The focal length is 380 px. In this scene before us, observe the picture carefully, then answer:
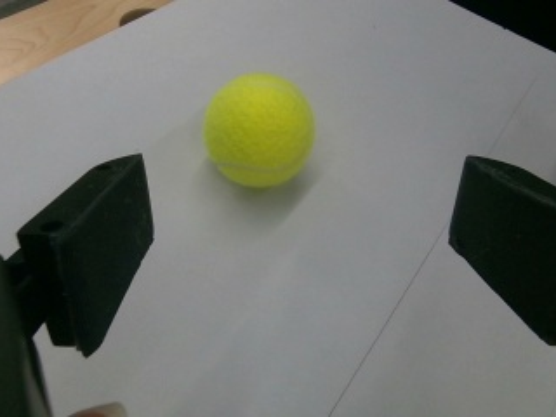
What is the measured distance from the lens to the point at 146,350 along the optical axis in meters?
0.183

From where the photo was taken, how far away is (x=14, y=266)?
68 millimetres

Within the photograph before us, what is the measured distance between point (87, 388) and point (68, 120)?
17.3 centimetres

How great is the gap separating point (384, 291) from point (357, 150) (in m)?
0.106

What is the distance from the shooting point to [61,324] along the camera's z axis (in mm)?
71

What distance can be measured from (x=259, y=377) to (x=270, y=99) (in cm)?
14.1

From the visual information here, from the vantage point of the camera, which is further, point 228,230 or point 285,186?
point 285,186

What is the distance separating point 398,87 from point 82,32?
11.30 inches

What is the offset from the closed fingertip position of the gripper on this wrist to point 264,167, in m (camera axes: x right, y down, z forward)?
(-0.012, -0.018, 0.100)

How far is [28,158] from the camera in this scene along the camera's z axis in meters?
0.234

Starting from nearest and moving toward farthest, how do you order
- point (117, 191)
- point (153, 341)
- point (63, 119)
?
1. point (117, 191)
2. point (153, 341)
3. point (63, 119)

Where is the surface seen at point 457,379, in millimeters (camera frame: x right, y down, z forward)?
(95, 90, 197)

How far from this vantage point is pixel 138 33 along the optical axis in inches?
12.34

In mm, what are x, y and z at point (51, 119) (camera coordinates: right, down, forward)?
(-153, -61, 254)

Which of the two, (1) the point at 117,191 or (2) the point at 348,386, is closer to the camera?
(1) the point at 117,191

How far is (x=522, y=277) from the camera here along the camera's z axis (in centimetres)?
7.9

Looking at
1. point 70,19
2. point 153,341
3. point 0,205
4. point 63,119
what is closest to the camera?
point 153,341

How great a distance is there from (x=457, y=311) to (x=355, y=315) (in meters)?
0.062

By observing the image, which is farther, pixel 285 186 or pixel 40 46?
pixel 40 46

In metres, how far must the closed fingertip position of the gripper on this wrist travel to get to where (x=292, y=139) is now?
0.103

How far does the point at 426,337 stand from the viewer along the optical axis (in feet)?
0.678

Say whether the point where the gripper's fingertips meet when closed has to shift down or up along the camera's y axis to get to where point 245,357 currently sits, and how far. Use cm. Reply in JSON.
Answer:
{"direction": "down", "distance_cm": 7.9}

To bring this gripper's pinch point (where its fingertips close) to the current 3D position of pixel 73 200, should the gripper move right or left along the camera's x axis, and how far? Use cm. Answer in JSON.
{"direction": "left", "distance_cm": 4.6}

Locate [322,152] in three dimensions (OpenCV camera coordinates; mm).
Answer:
(32, -40, 268)

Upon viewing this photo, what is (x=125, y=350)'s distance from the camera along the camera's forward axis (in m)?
0.182

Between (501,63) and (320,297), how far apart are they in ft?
1.016

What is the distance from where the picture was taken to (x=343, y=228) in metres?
0.237
